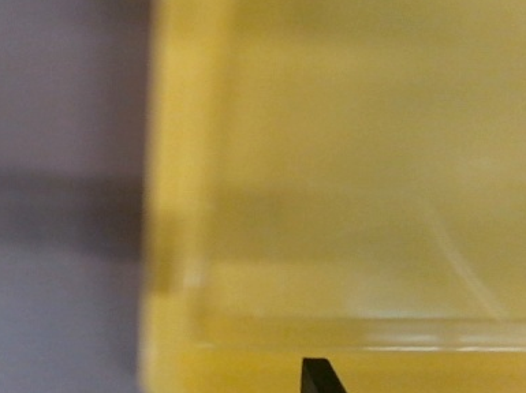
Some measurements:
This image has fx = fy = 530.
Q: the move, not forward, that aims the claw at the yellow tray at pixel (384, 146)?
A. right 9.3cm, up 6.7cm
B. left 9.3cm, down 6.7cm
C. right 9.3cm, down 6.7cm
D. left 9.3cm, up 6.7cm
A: A
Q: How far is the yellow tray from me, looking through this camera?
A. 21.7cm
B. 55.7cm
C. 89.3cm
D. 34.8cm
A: A
